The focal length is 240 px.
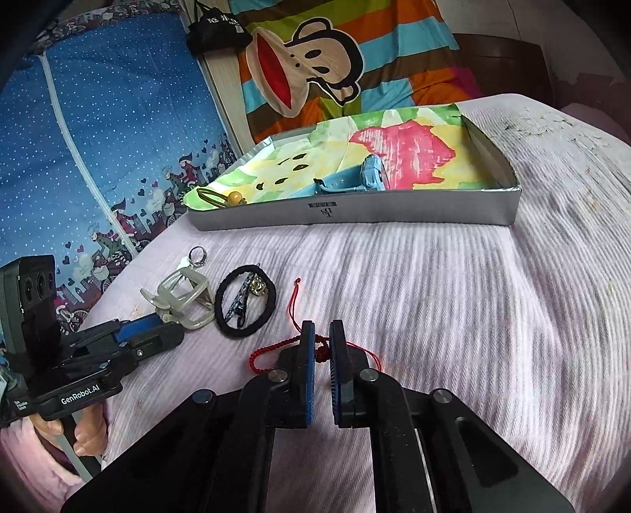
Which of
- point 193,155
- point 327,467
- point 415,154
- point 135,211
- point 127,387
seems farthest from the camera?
point 193,155

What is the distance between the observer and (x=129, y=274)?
0.230 metres

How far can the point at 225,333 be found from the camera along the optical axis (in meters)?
0.157

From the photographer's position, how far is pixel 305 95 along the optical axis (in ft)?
3.428

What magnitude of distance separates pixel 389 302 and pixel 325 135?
1.089 ft

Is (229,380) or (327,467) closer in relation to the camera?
(327,467)

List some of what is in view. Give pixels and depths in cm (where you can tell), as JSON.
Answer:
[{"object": "dark patterned clip", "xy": [240, 305], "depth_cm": 16.8}, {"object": "red cord bracelet", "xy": [276, 352]}, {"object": "silver ring", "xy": [197, 255]}, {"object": "blue watch", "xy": [357, 179]}]

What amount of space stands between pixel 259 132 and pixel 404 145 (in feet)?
4.041

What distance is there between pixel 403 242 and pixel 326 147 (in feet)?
0.837

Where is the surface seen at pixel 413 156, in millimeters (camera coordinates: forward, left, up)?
(262, -119, 135)

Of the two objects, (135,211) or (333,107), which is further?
(333,107)

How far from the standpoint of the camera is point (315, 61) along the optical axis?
102.9 centimetres

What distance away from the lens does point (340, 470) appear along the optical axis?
0.082 meters

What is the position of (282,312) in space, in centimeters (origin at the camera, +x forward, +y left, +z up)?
(15.6, 2.3, -3.1)

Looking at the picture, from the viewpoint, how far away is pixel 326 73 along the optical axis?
1.056 m

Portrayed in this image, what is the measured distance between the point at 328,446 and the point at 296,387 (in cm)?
5.0

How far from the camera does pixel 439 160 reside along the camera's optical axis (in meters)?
0.240

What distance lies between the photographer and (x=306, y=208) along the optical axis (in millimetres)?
198
